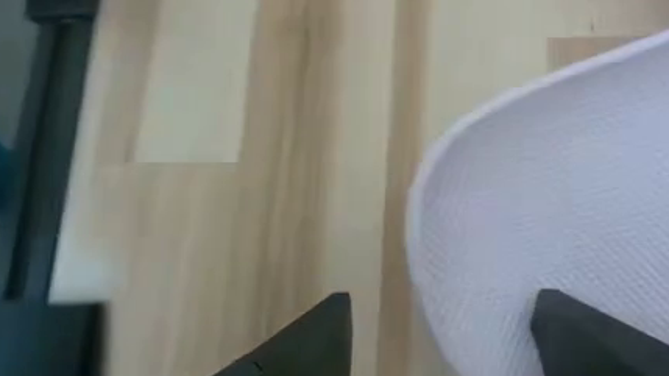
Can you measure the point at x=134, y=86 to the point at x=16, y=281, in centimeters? 6.8 centimeters
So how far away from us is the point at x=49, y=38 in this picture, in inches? 7.0 inches
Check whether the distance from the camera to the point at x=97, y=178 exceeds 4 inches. yes
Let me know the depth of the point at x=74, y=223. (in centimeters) 16.1 centimeters
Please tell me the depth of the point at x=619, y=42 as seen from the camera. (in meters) 0.133 meters
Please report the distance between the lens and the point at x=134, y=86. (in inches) 6.6 inches
